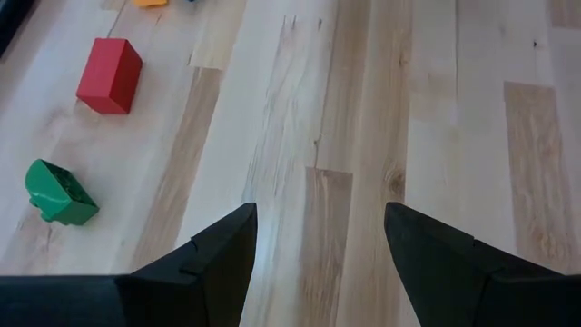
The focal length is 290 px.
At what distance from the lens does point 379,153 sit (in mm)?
253

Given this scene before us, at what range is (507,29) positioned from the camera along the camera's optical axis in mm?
295

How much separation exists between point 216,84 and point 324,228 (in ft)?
0.543

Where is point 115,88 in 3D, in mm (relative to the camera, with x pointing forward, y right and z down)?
(250, -152, -67)

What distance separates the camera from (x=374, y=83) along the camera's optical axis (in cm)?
27.6

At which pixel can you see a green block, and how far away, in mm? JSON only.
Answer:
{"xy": [59, 193], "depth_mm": 212}

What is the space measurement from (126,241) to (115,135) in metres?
0.096

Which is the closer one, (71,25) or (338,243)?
(338,243)

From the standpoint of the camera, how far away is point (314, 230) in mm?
232

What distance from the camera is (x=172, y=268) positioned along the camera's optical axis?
6.0cm

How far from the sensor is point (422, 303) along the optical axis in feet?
0.271

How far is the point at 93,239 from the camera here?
0.232 metres

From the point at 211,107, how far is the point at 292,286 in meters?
0.169

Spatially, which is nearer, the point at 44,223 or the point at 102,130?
the point at 44,223

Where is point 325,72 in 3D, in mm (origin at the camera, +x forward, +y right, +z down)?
(281, 31, -90)

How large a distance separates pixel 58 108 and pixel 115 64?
77 mm

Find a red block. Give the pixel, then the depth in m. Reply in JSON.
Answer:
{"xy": [108, 74], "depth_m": 0.247}

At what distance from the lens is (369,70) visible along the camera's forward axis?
0.922 ft

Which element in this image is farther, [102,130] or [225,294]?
[102,130]
